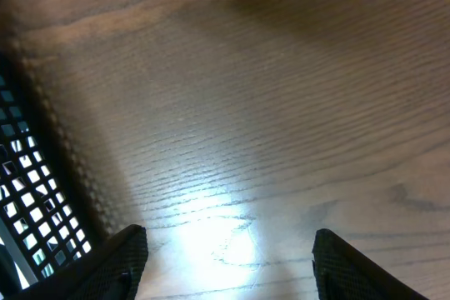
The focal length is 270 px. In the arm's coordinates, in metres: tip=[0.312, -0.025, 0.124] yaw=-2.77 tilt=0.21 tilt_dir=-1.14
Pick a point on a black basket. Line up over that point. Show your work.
Black basket: at (18, 178)
Going straight down, the gripper lands at: (231, 154)
Error right in the image ~ -0.145 m
Error up in the image ~ -0.007 m
Image right, in the arm's axes = (cos(yaw), sin(yaw)) = (cos(-2.77), sin(-2.77)) = (-0.932, -0.363)
Image up, in the arm's axes = (-sin(yaw), cos(yaw)) = (0.363, -0.932)
Move = error right * image right + error up * image up = -0.145 * (-0.932, -0.363) + (-0.007) * (0.363, -0.932) = (0.133, 0.059) m
Target = tip + move = (0.312, -0.025) + (0.133, 0.059) = (0.445, 0.034) m
Distance to move = sqrt(0.133**2 + 0.059**2) = 0.145 m
Lined up already (within 0.02 m)? 0.145 >= 0.02, so no
